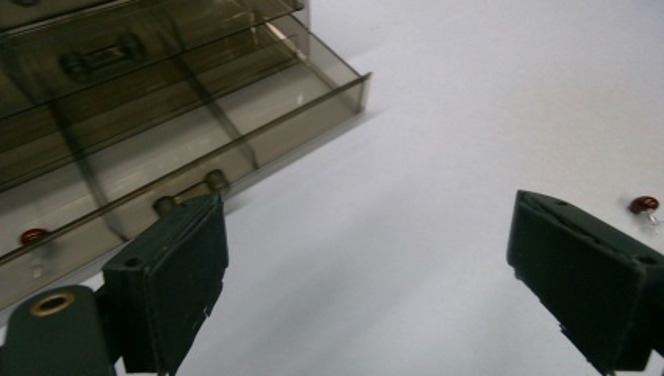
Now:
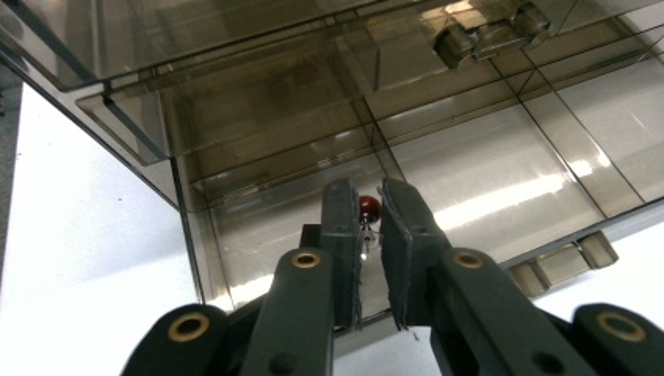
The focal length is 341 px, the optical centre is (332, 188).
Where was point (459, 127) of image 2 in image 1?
[164, 127]
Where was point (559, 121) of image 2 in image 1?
[239, 109]
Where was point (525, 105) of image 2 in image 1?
[215, 103]
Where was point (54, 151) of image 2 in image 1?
out of view
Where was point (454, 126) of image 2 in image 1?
[160, 126]
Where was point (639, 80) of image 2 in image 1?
[297, 74]
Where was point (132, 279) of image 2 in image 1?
out of view
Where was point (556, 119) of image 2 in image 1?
[237, 109]
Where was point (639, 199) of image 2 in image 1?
[286, 150]
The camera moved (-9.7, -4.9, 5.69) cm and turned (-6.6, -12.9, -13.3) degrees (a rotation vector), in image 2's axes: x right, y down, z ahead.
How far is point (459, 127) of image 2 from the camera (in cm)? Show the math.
Match in image 1: (164, 127)
Lens distortion: small
With the camera's turn undone = (164, 127) rotated by (6.6, 12.9, 13.3) degrees = (268, 65)
Parallax in x = 268 - 459 = -191 px
Pixels from centre = 268 - 332 = -64 px
Depth = (focal length * move right - pixels from centre * move ahead) / parallax = (341 * (-9.7) - (-64) * 5.69) / (-191) = (-3307.7 - (-364.16)) / (-191) = -2943.54 / (-191) = 15.4 cm
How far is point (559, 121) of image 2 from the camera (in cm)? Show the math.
Match in image 1: (239, 109)
Lens distortion: small
With the camera's turn undone = (239, 109) rotated by (6.6, 12.9, 13.3) degrees = (341, 59)
Parallax in x = 341 - 559 = -218 px
Pixels from centre = 341 - 332 = 9 px
Depth = (focal length * move right - pixels from centre * move ahead) / parallax = (341 * (-9.7) - 9 * 5.69) / (-218) = (-3307.7 - 51.21) / (-218) = -3358.91 / (-218) = 15.4 cm
